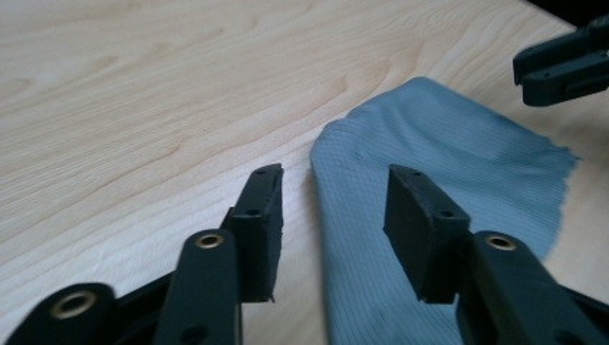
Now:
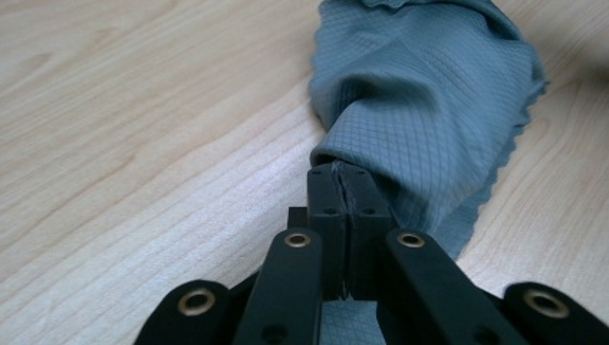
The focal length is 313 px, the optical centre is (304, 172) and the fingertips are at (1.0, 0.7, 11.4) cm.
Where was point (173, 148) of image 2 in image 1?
[212, 145]
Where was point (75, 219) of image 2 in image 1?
[127, 190]
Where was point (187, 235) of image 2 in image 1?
[218, 215]
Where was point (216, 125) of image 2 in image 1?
[248, 132]
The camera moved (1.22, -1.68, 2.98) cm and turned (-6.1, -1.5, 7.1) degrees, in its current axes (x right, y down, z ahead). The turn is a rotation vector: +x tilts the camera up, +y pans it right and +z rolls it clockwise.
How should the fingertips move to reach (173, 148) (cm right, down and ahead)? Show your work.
Same point in image 1: (212, 145)
Lens distortion: small
With the camera's turn undone = (212, 145) rotated by (6.1, 1.5, -7.1) degrees = (215, 123)
Shift in x = 215 − 173 = 42 px
Pixels from centre = 215 − 304 = -89 px
Depth = (focal length × move right − pixels from centre × move ahead) / shift = (313 × 1.22 − (-89) × 2.98) / 42 = (381.86 − (-265.22)) / 42 = 647.08 / 42 = 15.4 cm
Right of the camera = (x − centre x) × depth / focal length = (173 − 304) × 15.4 / 313 = -6.4 cm
Down from the camera = (y − centre y) × depth / focal length = (148 − 172) × 15.4 / 313 = -1.2 cm
Offset = (right, down, depth) − fingertips = (-6.4, -1.2, 15.4) − (1.0, 0.7, 11.4) = (-7.4, -1.9, 4.0) cm
Between the fingers? no
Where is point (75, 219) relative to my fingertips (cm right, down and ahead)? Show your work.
Same point in image 1: (127, 190)
Lens distortion: small
With the camera's turn undone = (127, 190) rotated by (6.1, 1.5, -7.1) degrees = (140, 178)
Shift in x = 140 − 75 = 65 px
Pixels from centre = 140 − 304 = -164 px
Depth = (focal length × move right − pixels from centre × move ahead) / shift = (313 × 1.22 − (-164) × 2.98) / 65 = (381.86 − (-488.72)) / 65 = 870.58 / 65 = 13.4 cm
Right of the camera = (x − centre x) × depth / focal length = (75 − 304) × 13.4 / 313 = -9.8 cm
Down from the camera = (y − centre y) × depth / focal length = (219 − 172) × 13.4 / 313 = 2.0 cm
Offset = (right, down, depth) − fingertips = (-9.8, 2.0, 13.4) − (1.0, 0.7, 11.4) = (-10.8, 1.3, 2.0) cm
Between the fingers? no
